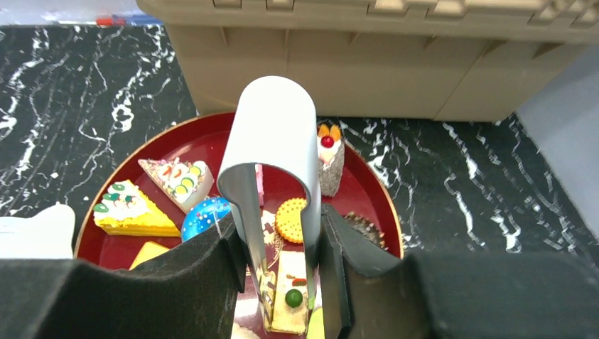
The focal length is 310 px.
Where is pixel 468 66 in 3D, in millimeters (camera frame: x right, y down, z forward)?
(179, -109, 324)

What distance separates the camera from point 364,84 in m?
0.346

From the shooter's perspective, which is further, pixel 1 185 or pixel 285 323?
pixel 1 185

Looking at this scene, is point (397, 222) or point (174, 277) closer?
point (174, 277)

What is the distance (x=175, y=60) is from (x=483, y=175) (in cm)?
44.2

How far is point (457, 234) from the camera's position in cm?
34.0

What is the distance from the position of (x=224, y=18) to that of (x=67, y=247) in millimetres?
245

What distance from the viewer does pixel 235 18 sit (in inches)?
9.44

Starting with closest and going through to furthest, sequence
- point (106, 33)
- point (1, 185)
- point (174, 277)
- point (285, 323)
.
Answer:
point (174, 277) < point (285, 323) < point (1, 185) < point (106, 33)

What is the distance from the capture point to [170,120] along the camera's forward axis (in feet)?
1.256

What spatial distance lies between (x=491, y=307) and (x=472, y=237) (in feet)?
1.182

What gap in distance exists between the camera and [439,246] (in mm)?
331

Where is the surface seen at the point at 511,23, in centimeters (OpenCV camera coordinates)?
(17.8, -12.2, 25.6)

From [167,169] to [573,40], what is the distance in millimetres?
393

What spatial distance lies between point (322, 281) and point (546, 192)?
390 millimetres

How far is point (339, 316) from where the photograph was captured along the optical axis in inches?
3.12

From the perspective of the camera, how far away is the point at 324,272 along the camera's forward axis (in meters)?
0.118

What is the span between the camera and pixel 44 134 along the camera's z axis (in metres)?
0.356

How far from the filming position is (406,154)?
0.389 m

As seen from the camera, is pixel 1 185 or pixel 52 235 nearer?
pixel 52 235

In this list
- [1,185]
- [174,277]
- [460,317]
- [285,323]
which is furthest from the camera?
[1,185]

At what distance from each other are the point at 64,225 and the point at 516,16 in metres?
0.435

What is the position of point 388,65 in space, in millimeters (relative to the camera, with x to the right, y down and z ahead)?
(92, -108, 320)
